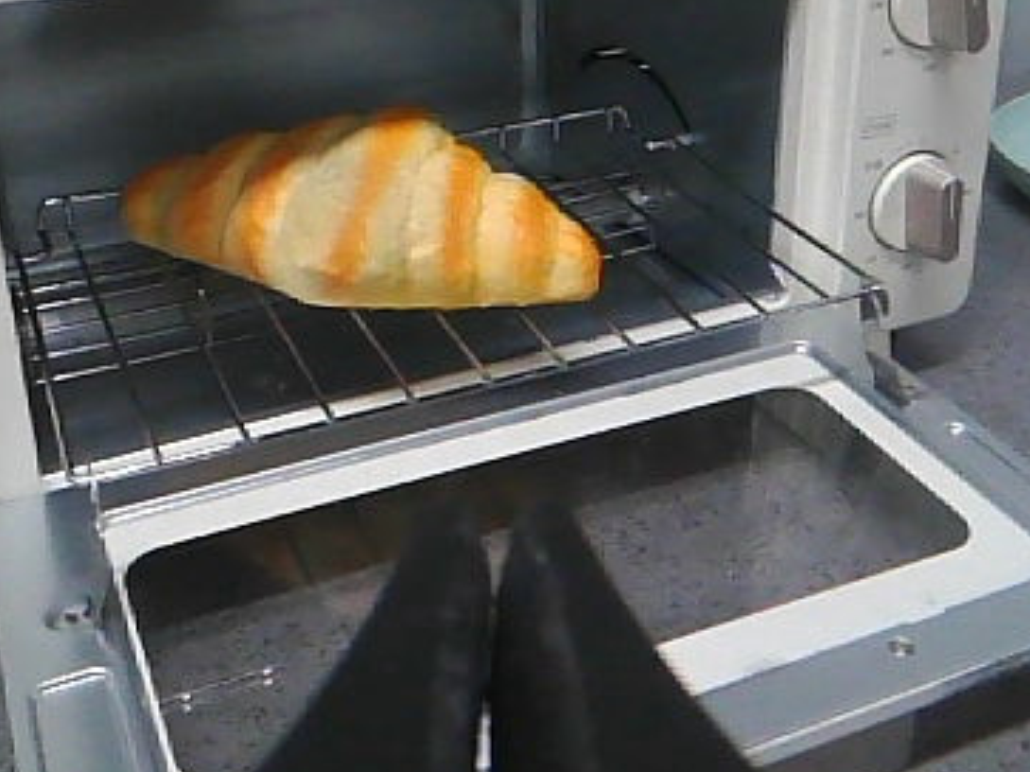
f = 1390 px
the bread physical width - 2.3 inches
